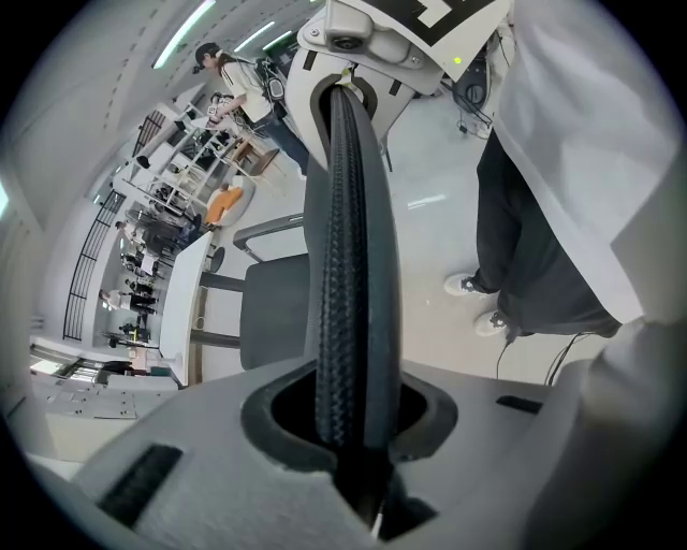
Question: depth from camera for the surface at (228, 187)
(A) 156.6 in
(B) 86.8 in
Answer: B

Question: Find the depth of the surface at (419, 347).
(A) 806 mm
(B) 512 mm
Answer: A

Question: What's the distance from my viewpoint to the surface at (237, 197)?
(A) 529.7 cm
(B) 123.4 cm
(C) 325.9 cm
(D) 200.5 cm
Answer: D

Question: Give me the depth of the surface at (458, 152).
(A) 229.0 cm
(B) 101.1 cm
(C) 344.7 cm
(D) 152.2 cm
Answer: B

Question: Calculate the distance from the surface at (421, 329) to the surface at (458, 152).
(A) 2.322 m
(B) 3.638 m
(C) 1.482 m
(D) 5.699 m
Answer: C

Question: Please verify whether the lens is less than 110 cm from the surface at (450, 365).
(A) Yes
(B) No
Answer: A

